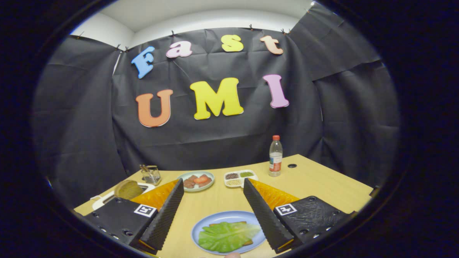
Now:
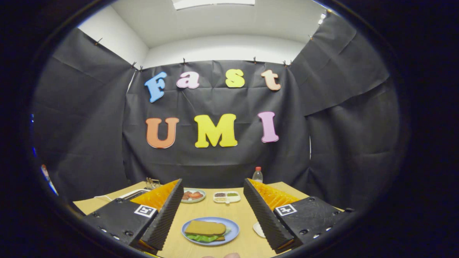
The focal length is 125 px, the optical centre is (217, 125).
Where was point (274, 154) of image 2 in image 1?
[285, 122]
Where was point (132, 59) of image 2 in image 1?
[116, 42]
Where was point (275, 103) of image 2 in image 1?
[279, 66]
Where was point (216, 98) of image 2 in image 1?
[213, 63]
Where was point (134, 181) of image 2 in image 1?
[133, 170]
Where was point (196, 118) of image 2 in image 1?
[192, 86]
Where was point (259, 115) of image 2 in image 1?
[264, 77]
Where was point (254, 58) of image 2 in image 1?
[250, 26]
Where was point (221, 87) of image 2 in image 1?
[218, 52]
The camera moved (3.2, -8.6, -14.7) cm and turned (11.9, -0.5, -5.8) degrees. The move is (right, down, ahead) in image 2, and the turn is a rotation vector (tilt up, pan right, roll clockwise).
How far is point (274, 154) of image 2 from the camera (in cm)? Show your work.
Match in image 1: (285, 122)
Lens distortion: too large to triangulate
Estimated depth ≈ 100.7 cm
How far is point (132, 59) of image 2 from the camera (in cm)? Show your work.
Match in image 1: (116, 42)
Lens distortion: too large to triangulate
Estimated depth ≈ 118.2 cm
